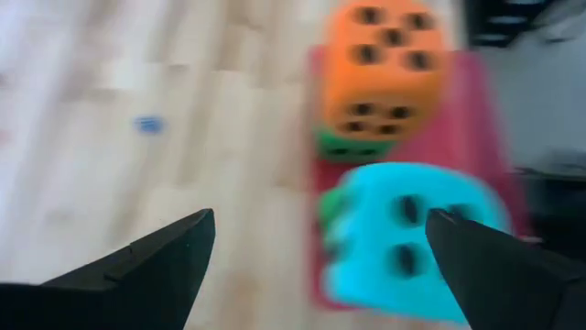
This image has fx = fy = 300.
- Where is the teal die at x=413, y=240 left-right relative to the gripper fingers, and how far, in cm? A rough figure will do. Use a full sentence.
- The lateral shift required before the jaws line up with the teal die at x=413, y=240 is 5 cm right.
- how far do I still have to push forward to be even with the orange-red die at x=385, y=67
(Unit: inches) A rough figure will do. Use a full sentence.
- The gripper's remaining advance to be level with the orange-red die at x=385, y=67 is 4 in.
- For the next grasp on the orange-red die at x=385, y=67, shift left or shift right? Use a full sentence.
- Horizontally, the orange-red die at x=385, y=67 is offset from the gripper to the right.
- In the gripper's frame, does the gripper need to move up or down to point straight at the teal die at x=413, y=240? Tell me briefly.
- Move the gripper down.
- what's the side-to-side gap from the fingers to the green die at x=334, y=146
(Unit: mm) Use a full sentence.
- The sideways correction needed to align the end effector with the green die at x=334, y=146 is 26 mm right.
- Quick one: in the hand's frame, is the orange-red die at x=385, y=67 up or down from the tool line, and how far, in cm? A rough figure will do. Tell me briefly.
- Move the gripper 5 cm up.
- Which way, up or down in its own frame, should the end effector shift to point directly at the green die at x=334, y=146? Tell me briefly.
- Go down.
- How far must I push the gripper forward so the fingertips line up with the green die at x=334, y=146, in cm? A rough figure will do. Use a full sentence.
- Counting only the direction the gripper points, the green die at x=334, y=146 is ahead of the jaw tips by 17 cm.
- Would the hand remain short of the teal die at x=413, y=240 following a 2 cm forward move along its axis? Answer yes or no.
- yes
